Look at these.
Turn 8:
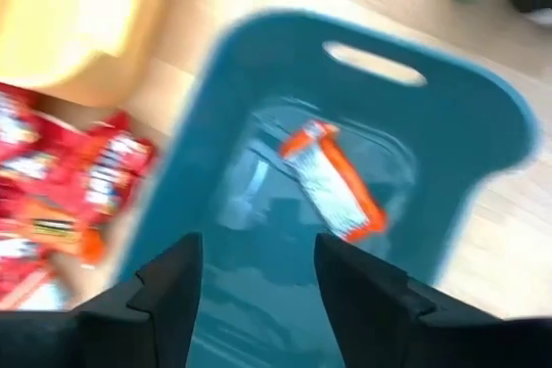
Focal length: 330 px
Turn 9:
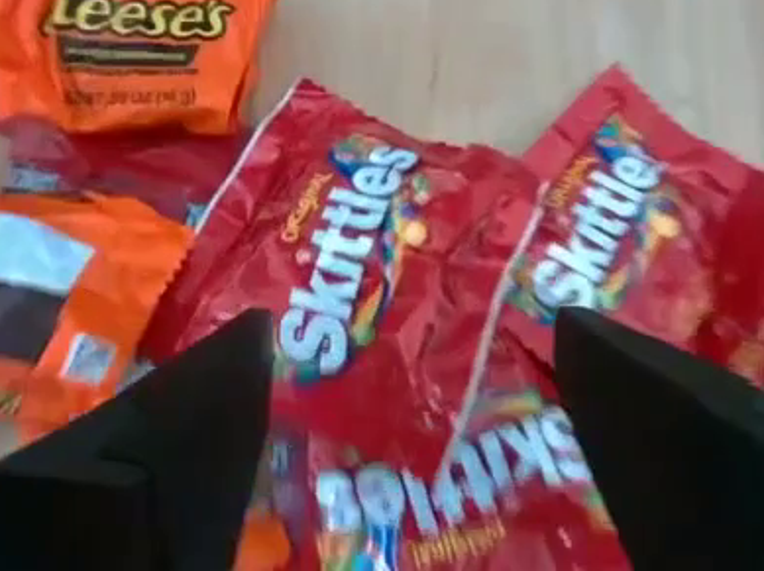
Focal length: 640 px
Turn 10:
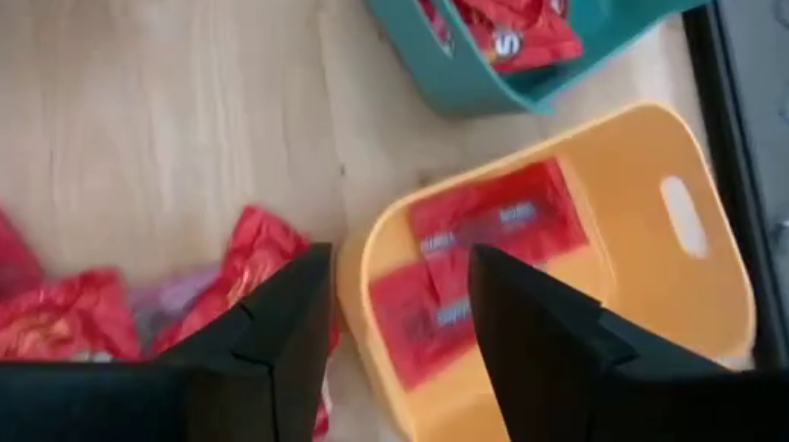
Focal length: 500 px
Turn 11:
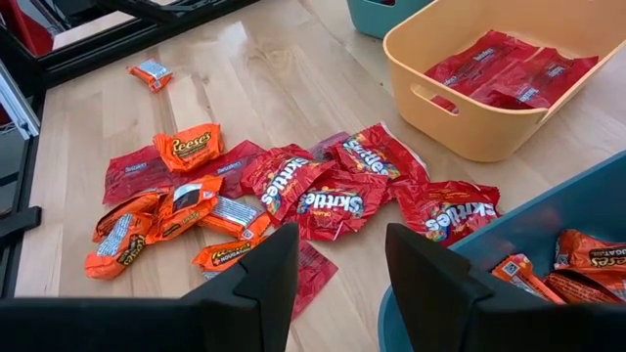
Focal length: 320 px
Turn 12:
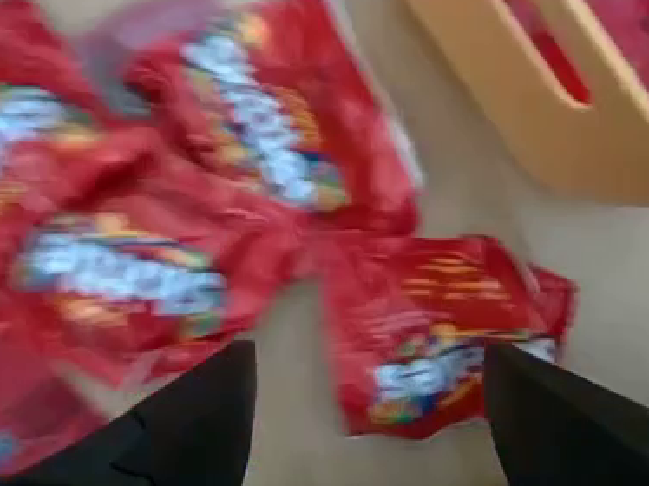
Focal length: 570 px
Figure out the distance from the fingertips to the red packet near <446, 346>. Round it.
0.06 m
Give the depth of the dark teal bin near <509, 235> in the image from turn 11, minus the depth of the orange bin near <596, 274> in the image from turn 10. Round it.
-0.13 m
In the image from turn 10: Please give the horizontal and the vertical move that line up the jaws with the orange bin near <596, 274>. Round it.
right by 0.15 m, down by 0.12 m
